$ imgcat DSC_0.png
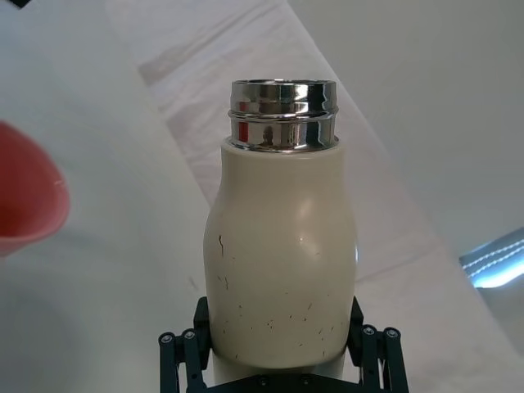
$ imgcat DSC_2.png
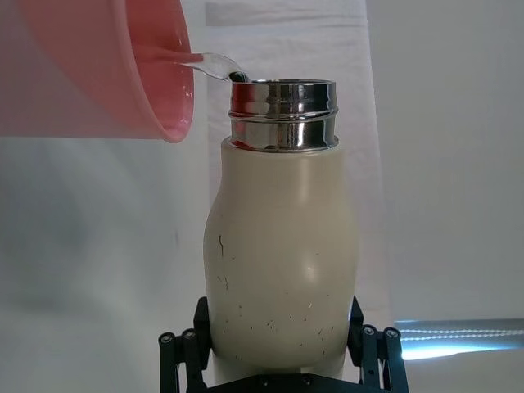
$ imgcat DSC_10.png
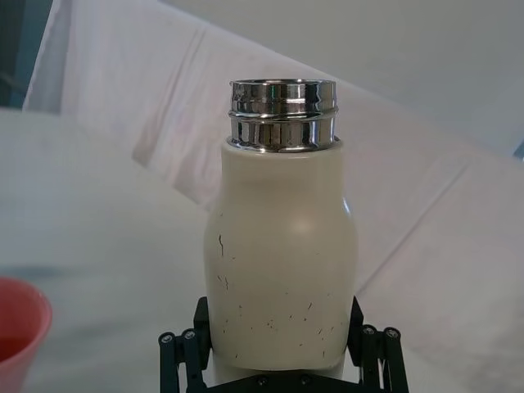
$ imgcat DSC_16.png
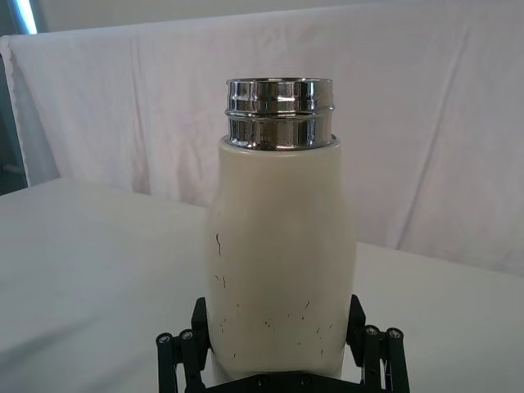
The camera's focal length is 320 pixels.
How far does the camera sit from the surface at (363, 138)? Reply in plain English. Looking through the camera, the surface at (363, 138) is about 18.1 in away.
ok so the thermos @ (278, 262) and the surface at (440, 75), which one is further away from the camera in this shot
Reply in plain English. In terms of distance to the camera, between the thermos @ (278, 262) and the surface at (440, 75) the larger belongs to the surface at (440, 75).
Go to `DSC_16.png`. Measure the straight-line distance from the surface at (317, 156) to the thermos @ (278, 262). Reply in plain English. Measured in 3D, the distance from the surface at (317, 156) to the thermos @ (278, 262) is 1.6 in.
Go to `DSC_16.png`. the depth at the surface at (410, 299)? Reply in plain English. Along the camera's viewing axis, the surface at (410, 299) is 13.6 in out.
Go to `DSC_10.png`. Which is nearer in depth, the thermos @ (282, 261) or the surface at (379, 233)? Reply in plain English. Between the thermos @ (282, 261) and the surface at (379, 233), the one that comes first in depth is the thermos @ (282, 261).
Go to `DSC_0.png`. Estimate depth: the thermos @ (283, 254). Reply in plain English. The thermos @ (283, 254) has a depth from the camera of 4.6 in.
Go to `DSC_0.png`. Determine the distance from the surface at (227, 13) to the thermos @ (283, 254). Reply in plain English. A string stretched from the surface at (227, 13) to the thermos @ (283, 254) would measure 26.0 in.
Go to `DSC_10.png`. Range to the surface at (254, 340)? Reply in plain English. The photo places the surface at (254, 340) at a depth of 5.3 in.
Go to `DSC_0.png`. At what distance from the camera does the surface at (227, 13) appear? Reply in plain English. The surface at (227, 13) has a depth from the camera of 25.2 in.
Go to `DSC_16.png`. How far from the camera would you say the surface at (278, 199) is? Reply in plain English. Looking through the camera, the surface at (278, 199) is about 4.4 in away.
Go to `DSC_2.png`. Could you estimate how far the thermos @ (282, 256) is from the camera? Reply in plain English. The depth at the thermos @ (282, 256) is 4.6 in.
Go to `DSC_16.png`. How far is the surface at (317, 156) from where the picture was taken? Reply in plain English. The depth at the surface at (317, 156) is 4.4 in.
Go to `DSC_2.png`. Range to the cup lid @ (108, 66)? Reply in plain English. The cup lid @ (108, 66) is at a depth of 3.5 in.
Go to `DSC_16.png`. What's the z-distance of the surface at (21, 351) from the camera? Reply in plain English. Along the camera's viewing axis, the surface at (21, 351) is 11.2 in out.
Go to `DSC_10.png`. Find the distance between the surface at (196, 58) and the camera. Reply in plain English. From the lens, the surface at (196, 58) is about 25.6 in away.
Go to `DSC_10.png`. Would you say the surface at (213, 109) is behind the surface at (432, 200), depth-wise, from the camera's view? yes
